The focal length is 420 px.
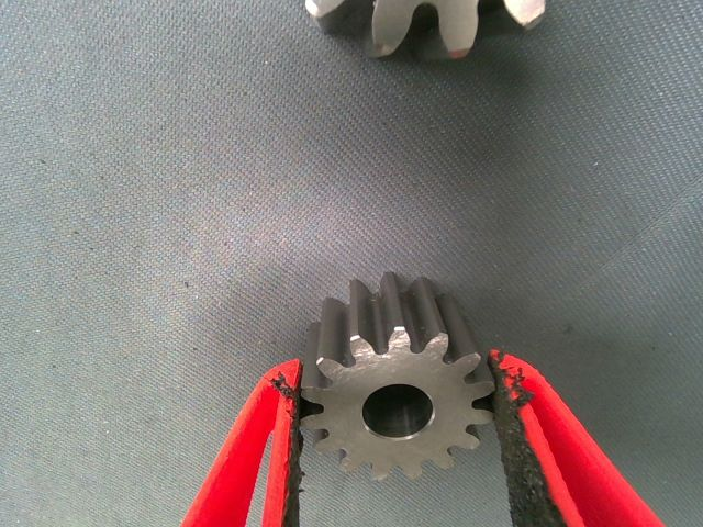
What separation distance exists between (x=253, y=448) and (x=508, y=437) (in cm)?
4.7

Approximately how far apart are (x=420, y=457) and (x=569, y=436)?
34mm

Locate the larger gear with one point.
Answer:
(450, 22)

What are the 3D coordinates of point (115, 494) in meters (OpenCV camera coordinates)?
(-0.078, 0.076, 0.134)

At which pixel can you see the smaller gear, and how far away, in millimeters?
[394,394], 95 millimeters

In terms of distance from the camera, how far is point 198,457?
0.425ft

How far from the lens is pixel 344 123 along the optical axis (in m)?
0.09

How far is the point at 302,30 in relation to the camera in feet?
0.28

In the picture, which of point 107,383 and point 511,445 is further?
point 107,383

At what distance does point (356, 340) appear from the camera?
7.9cm

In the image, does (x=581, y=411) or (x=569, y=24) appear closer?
(x=569, y=24)

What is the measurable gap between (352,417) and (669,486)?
0.13 metres

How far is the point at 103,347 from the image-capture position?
11.3 centimetres

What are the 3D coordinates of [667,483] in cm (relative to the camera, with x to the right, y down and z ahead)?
(10.3, 7.6, 14.0)

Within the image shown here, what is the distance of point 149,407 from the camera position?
12.2 centimetres

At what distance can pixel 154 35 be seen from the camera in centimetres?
8.4

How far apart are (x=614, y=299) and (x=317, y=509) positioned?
0.11 m

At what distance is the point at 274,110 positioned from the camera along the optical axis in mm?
91
